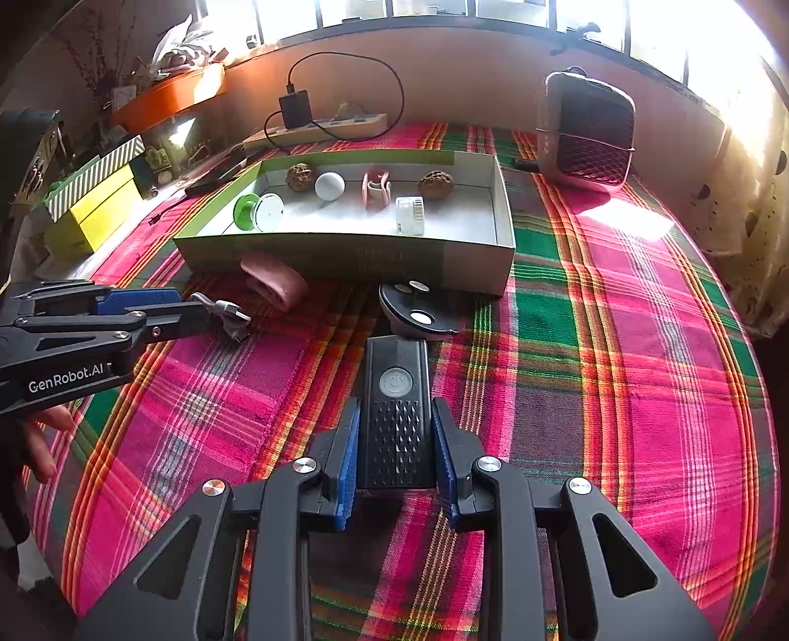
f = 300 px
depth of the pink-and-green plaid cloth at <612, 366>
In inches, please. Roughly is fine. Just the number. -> 5
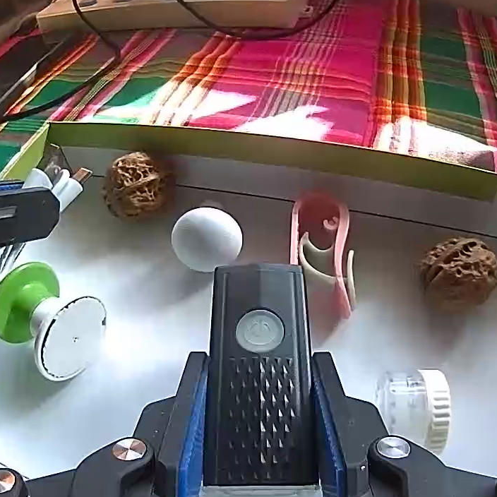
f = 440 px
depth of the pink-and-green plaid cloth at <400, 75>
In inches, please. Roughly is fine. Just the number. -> 10
